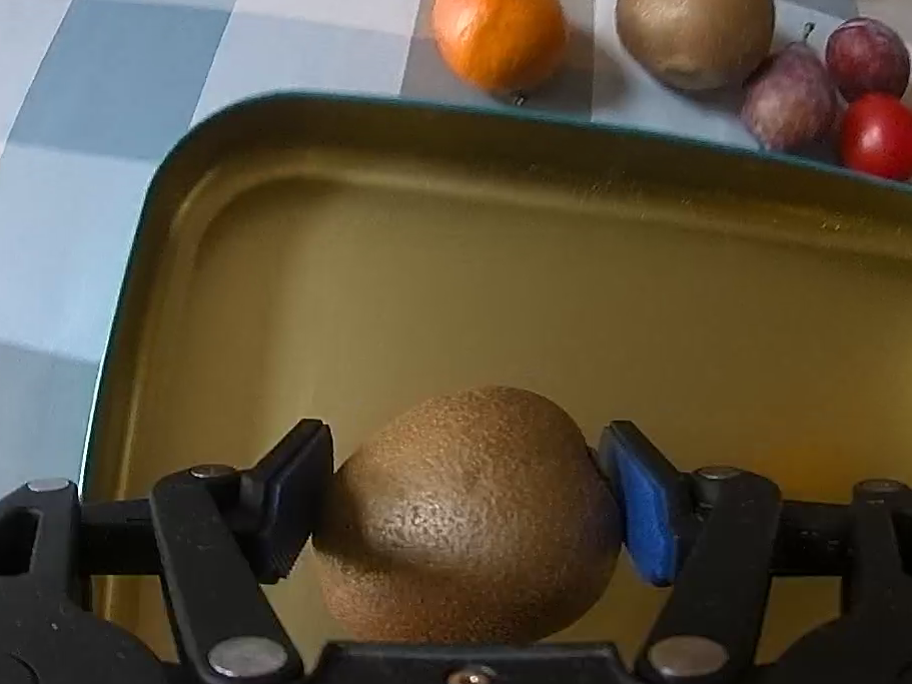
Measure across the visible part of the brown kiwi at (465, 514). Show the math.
True size ≈ 5.2 cm
Opposite edges: (321, 514), (618, 514)
Apparent size = 618 - 321 = 297 px
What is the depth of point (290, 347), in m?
0.202
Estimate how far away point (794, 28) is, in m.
0.284
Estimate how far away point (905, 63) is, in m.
0.249
